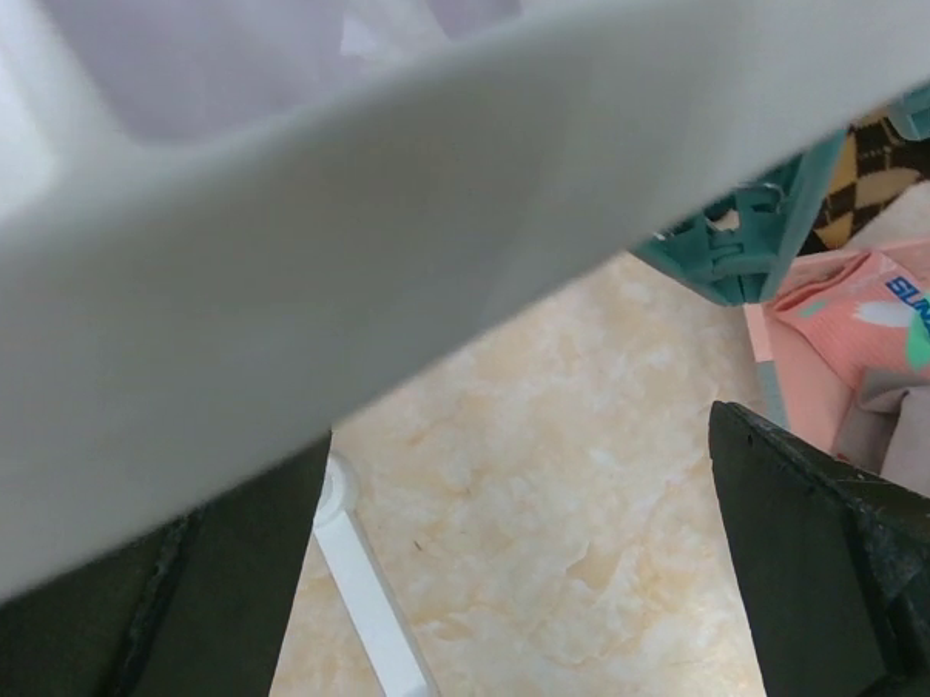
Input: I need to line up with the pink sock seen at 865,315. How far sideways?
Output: 0.242 m right
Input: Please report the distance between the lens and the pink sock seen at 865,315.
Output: 0.457 m
